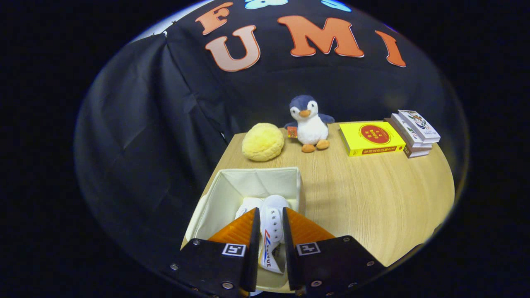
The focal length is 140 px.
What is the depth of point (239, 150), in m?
0.630
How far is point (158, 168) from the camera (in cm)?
59.4
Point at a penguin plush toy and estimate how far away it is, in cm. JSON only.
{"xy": [309, 123], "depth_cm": 44.1}
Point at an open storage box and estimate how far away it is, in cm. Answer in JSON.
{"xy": [232, 188], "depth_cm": 32.0}
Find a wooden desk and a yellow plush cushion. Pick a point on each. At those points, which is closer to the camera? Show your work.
Wooden desk: pixel (372, 198), depth: about 27.9 cm
Yellow plush cushion: pixel (263, 141), depth: about 45.1 cm
Comparison: 27.9 < 45.1
Closer to the camera: wooden desk
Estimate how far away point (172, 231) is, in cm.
58.8
